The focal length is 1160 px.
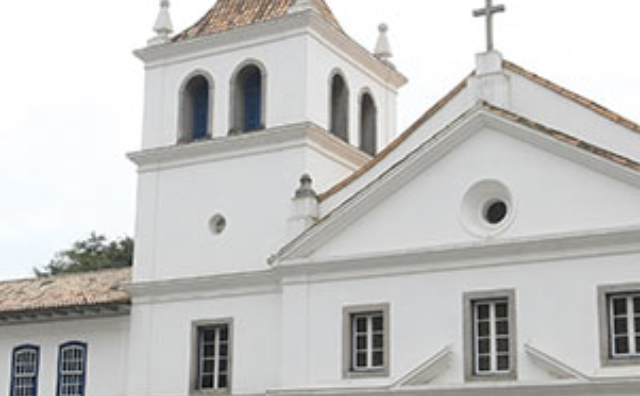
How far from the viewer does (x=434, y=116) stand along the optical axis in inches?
1053

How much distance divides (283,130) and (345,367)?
20.7ft

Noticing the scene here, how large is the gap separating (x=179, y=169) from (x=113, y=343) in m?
4.86

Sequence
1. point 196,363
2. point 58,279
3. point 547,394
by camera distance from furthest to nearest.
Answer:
point 58,279
point 196,363
point 547,394

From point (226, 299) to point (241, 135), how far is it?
4.12m

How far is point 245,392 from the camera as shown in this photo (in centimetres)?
2763

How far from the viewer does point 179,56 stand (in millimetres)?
30954

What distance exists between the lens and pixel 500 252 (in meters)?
24.3

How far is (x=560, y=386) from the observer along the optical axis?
23.0 m

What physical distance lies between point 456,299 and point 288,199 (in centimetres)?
559

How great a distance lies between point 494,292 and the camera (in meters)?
24.3

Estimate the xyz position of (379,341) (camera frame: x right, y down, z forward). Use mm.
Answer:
(1321, 3179, 25641)

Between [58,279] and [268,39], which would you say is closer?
[268,39]

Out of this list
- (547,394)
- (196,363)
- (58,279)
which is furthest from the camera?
(58,279)

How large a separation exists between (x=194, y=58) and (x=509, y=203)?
33.6 feet

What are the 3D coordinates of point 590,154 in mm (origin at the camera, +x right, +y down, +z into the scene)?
(5498, -886, 23576)

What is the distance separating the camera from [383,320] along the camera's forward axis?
2558 centimetres

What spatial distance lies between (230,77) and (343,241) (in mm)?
6170

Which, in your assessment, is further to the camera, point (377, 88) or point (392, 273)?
point (377, 88)

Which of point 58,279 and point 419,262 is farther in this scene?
point 58,279

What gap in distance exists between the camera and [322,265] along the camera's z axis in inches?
1040

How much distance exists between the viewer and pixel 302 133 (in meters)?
28.4

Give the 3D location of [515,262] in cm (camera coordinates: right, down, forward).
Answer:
(408, 135, 2416)
